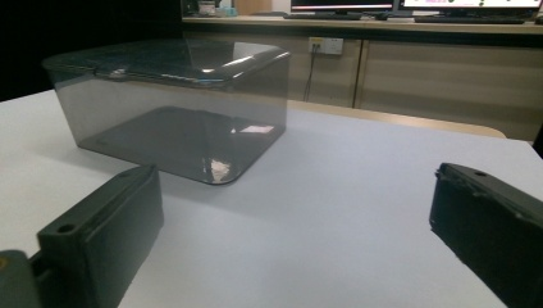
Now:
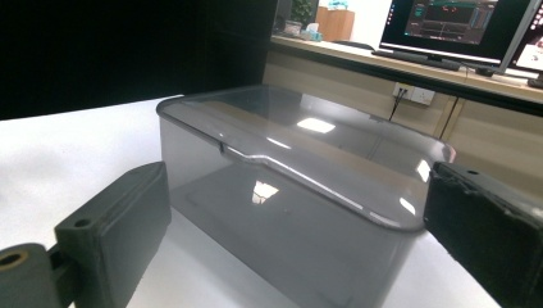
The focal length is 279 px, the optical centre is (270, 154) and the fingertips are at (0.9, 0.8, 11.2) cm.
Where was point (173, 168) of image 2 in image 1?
[77, 121]
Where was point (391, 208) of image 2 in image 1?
[216, 74]
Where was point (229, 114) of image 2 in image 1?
[105, 56]
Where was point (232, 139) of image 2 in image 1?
[101, 65]
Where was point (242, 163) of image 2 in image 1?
[115, 84]
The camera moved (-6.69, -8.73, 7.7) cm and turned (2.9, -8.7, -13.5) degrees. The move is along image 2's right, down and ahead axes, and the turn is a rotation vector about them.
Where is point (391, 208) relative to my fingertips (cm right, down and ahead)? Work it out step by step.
In image 1: (216, 74)
Lens distortion: small
Without the rotation = (216, 74) rotated by (-2.9, 8.7, 13.5) degrees = (277, 85)
Parallax in y = 85 - 208 = -123 px
Pixels from centre = 85 - 154 = -69 px
Depth = (focal length · move down - pixels from centre · move ahead) / parallax = (279 · (-8.73) - (-69) · 7.7) / (-123) = (-2435.67 - (-531.3)) / (-123) = -1904.37 / (-123) = 15.5 cm
Right of the camera = (x - centre x) · depth / focal length = (391 - 270) · 15.5 / 279 = 6.7 cm
Down from the camera = (y - centre y) · depth / focal length = (208 - 154) · 15.5 / 279 = 3.0 cm
Offset = (right, down, depth) - fingertips = (6.7, 3.0, 15.5) - (0.9, 0.8, 11.2) = (5.8, 2.2, 4.3) cm
Is that point where the fingertips would close? no
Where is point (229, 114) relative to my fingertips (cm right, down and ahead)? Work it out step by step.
In image 1: (105, 56)
Lens distortion: small
Without the rotation = (105, 56) rotated by (-2.9, 8.7, 13.5) degrees = (183, 49)
Parallax in y = 49 - 114 = -65 px
Pixels from centre = 49 - 154 = -105 px
Depth = (focal length · move down - pixels from centre · move ahead) / parallax = (279 · (-8.73) - (-105) · 7.7) / (-65) = (-2435.67 - (-808.5)) / (-65) = -1627.17 / (-65) = 25.0 cm
Right of the camera = (x - centre x) · depth / focal length = (229 - 270) · 25.0 / 279 = -3.7 cm
Down from the camera = (y - centre y) · depth / focal length = (114 - 154) · 25.0 / 279 = -3.6 cm
Offset = (right, down, depth) - fingertips = (-3.7, -3.6, 25.0) - (0.9, 0.8, 11.2) = (-4.6, -4.4, 13.8) cm
Is that point where the fingertips would close? no
